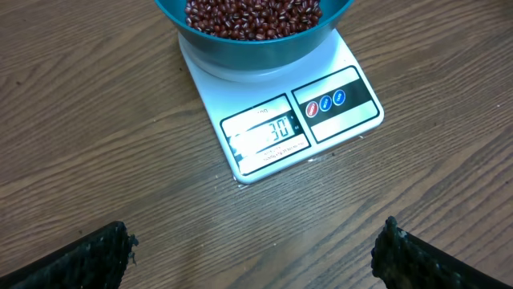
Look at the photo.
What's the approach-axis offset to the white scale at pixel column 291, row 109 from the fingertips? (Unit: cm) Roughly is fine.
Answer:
16
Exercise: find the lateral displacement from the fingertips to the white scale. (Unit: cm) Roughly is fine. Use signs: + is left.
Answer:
-3
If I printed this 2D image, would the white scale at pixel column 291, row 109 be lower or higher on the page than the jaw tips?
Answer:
higher
